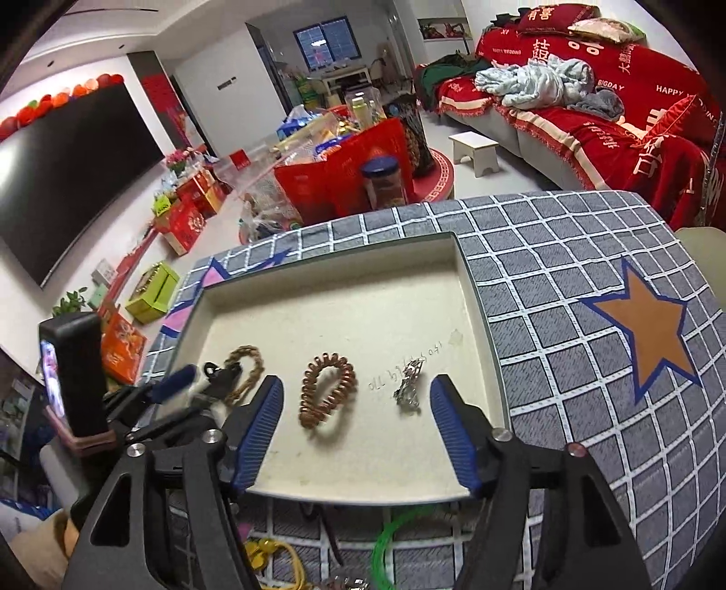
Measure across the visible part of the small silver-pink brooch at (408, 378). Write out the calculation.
Physical size ~ 3.5 cm
Opposite edges: (404, 409), (411, 360)
Apparent size = sqrt((411 - 404)**2 + (409 - 360)**2) = 49 px
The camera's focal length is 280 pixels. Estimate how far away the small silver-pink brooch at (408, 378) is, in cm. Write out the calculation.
Distance = focal length * physical size / apparent size = 280 * 3.5 / 49 = 20.0 cm
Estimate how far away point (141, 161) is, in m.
1.72
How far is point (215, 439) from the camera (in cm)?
7.0
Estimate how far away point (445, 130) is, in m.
1.95
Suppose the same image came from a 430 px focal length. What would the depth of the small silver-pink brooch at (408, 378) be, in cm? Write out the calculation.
Distance = focal length * physical size / apparent size = 430 * 3.5 / 49 = 30.7 cm
